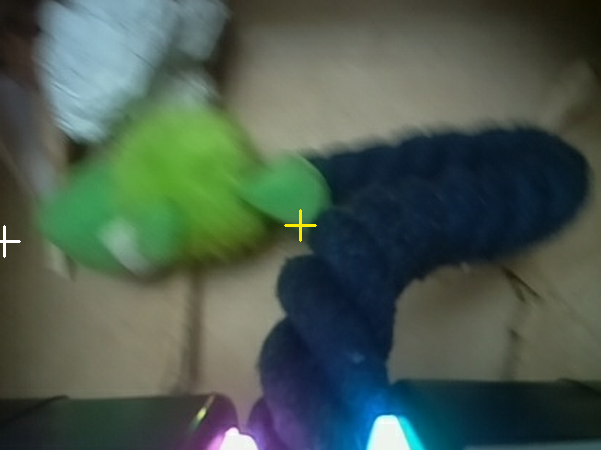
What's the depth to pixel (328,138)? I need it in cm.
The distance from the camera to pixel (328,138) is 15.8 cm.
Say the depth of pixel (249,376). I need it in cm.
Seen from the camera, pixel (249,376) lies at a depth of 14.5 cm.
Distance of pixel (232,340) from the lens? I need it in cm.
The camera sees pixel (232,340) at a depth of 14.7 cm.
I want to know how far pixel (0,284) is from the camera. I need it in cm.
Along the camera's viewing axis, pixel (0,284) is 15.4 cm out.
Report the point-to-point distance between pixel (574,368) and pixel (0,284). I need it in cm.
Measured in 3D, the distance from pixel (574,368) to pixel (0,284) is 18.7 cm.
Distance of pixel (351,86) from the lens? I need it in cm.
From the lens, pixel (351,86) is about 16.0 cm away.
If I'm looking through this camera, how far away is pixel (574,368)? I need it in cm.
Pixel (574,368) appears at a camera distance of 14.3 cm.
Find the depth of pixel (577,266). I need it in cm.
Pixel (577,266) sits 14.8 cm from the camera.
